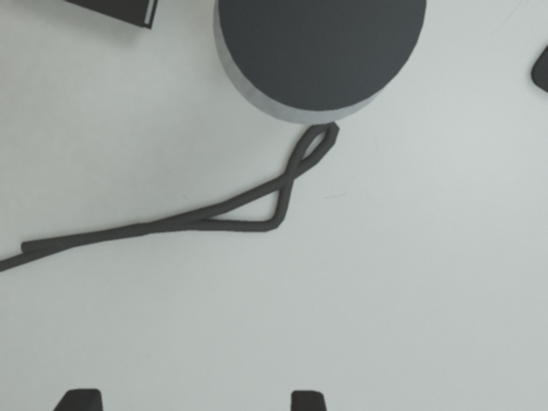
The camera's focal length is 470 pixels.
How much more distant from the viewpoint is point (223,104) than the bottle seen at (314,52)?
A: 11.9 inches B: 5.5 inches
B
Find the depth of point (318,175).
A: 4.0 inches B: 1.9 inches C: 0.9 inches D: 8.5 inches
D
Estimate, in the real 3D scene, the distance from the bottle seen at (314,52) to point (192,83).
A: 58.5 inches B: 27.0 inches C: 5.8 inches D: 12.5 inches
C
hey which is further back, point (369,147) or point (511,383)
A: point (511,383) B: point (369,147)
A
